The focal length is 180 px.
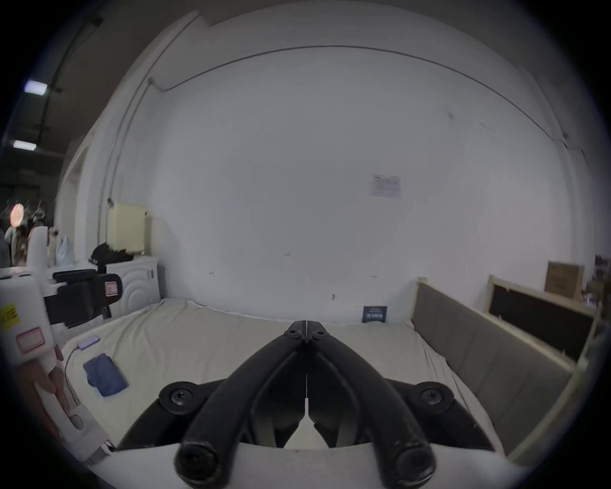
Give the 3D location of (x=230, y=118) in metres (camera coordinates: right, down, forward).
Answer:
(-0.679, -1.146, 1.289)

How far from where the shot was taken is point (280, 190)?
125.7cm

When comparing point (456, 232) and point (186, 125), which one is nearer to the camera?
point (456, 232)

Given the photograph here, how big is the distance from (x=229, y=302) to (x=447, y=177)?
6.623ft

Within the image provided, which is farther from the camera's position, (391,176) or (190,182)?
(190,182)

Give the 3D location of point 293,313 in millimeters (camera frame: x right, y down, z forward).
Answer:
(-90, 502, 1271)

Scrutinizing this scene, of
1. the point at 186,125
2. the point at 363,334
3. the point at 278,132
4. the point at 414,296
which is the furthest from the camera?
the point at 186,125

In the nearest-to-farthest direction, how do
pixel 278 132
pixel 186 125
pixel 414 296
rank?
pixel 414 296 → pixel 278 132 → pixel 186 125

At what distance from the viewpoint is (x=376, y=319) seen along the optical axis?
119.0 centimetres

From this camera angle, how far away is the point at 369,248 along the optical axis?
1.194 m

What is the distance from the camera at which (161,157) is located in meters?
1.421

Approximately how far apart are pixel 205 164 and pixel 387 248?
5.365 ft

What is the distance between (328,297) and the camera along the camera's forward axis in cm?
123.8

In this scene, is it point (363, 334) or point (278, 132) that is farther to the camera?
point (278, 132)

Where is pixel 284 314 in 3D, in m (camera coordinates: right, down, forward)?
(-0.155, 0.520, 1.280)

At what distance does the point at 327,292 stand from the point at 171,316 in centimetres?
111.2

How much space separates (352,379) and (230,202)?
1446 mm

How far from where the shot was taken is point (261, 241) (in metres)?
1.288

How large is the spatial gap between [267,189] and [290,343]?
4.253 ft

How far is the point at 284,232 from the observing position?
1264 mm

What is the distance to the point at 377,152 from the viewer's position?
3.796 ft

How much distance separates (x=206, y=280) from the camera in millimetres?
1366

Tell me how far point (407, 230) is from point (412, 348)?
779 mm
